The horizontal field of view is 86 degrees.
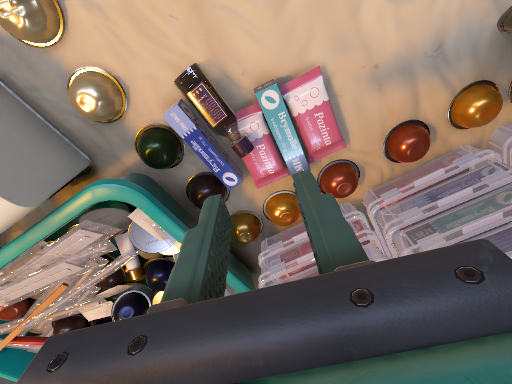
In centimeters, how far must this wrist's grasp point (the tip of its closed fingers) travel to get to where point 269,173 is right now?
18.0

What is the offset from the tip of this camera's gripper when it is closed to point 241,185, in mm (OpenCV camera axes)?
(-22, -12, 204)

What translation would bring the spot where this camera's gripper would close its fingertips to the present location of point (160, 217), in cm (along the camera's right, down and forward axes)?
(-9.9, 2.2, 12.3)

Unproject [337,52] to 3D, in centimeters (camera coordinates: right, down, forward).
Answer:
(8.2, -14.1, 27.6)

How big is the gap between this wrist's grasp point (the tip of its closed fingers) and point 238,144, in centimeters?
14.3

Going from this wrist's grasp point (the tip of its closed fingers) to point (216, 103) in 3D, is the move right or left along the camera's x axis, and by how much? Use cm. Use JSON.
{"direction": "left", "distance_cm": 4.2}

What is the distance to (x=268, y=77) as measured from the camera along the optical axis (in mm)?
285

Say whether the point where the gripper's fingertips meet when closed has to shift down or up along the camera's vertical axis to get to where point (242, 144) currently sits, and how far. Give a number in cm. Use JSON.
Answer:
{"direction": "up", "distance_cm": 5.3}

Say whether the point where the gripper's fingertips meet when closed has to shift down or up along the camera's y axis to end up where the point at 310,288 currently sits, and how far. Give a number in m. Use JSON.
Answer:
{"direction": "down", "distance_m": 0.018}

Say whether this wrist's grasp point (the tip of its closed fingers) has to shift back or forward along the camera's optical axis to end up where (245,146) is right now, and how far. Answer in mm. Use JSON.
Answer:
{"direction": "forward", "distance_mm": 133}

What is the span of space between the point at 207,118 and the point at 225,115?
19 mm

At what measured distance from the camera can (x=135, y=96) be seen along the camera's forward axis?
0.937ft

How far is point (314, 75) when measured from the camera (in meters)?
0.278

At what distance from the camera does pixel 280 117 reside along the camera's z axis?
288 millimetres

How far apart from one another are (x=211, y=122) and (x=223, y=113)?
15mm

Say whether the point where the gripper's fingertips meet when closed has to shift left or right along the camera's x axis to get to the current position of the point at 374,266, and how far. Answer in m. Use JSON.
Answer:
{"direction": "right", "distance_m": 0.024}

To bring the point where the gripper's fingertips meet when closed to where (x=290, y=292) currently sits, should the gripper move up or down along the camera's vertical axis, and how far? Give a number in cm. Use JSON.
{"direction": "down", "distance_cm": 1.9}

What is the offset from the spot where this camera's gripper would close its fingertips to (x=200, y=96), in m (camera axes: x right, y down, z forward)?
(-0.057, -0.097, 0.112)

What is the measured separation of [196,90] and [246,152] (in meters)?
0.077

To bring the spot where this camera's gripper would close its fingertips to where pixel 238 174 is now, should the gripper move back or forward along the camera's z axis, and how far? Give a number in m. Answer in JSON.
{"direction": "forward", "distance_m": 0.170}
